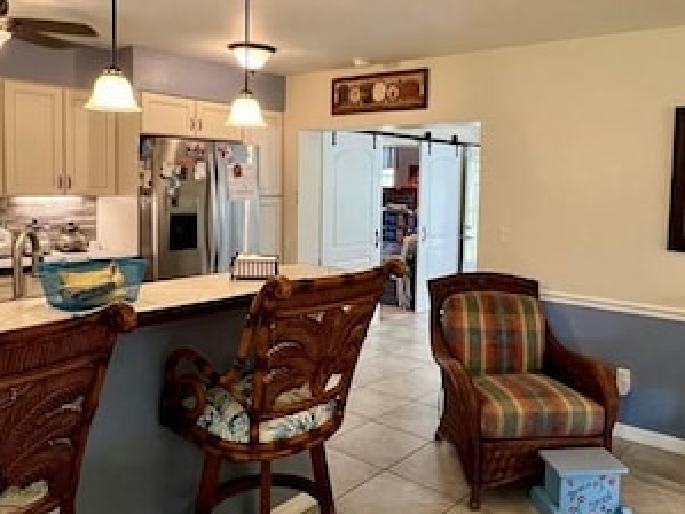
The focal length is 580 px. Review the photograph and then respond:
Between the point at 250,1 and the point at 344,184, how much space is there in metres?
2.55

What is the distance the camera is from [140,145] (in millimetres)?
4307

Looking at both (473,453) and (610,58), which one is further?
(610,58)

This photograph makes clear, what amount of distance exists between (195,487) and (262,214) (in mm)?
3165

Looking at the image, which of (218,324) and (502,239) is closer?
(218,324)

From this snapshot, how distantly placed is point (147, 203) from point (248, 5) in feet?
6.22

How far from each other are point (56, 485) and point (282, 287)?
26.2 inches

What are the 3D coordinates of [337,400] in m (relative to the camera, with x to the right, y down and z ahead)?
(0.00, 0.48, 2.00)

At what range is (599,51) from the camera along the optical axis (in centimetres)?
338

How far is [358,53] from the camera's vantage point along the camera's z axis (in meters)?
4.17

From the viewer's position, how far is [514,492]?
2.94 m

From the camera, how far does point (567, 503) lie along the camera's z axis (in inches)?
101

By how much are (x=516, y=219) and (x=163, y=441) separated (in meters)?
2.67

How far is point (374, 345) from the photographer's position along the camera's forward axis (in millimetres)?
5487

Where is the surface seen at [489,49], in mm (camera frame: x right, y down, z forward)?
(1032, -1448, 3842)

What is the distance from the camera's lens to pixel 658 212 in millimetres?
3269

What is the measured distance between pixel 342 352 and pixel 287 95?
3753mm

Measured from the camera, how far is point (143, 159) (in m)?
4.33

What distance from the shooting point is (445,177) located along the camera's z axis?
6498 millimetres

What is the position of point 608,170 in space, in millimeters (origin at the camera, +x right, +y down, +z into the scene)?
(1662, -544, 3433)

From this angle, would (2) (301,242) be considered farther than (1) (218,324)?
Yes

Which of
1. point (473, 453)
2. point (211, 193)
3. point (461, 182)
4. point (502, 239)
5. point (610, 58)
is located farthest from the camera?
point (461, 182)

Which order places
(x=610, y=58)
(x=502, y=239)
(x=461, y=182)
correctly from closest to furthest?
(x=610, y=58), (x=502, y=239), (x=461, y=182)
